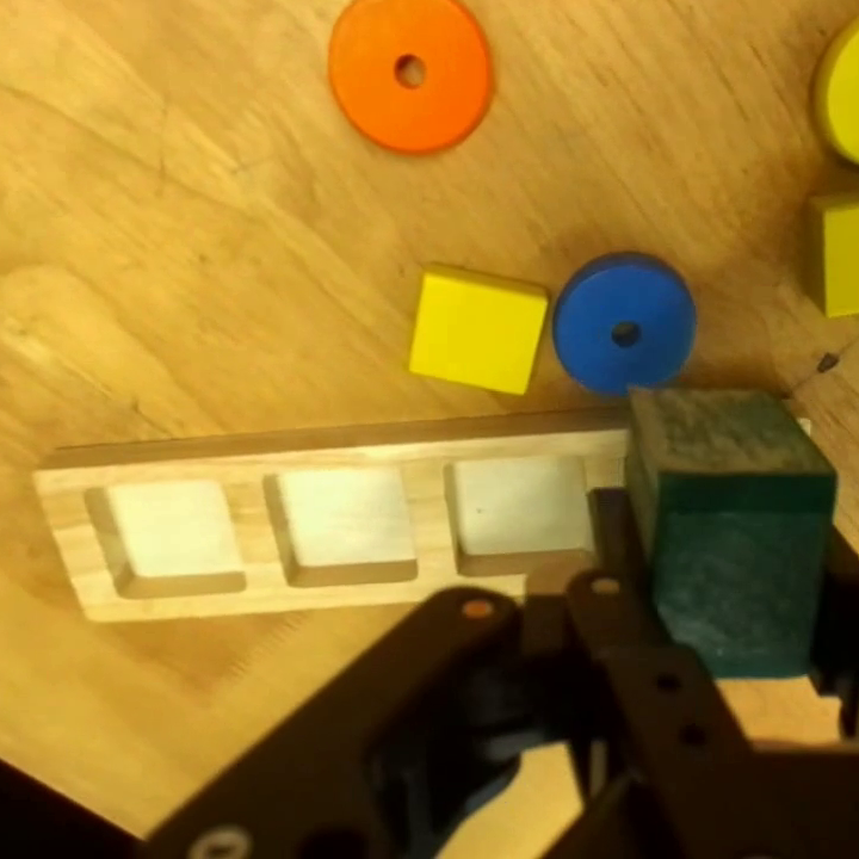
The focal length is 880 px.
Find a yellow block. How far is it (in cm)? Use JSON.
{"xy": [480, 331], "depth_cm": 22.8}
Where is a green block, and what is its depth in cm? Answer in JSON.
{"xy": [741, 580], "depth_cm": 14.0}
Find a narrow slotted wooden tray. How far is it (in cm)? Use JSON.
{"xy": [431, 508], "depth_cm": 25.1}
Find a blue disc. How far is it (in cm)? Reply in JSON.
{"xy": [624, 323], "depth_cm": 23.4}
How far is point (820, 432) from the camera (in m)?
0.256
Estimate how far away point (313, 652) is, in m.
0.288
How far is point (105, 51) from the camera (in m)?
0.207
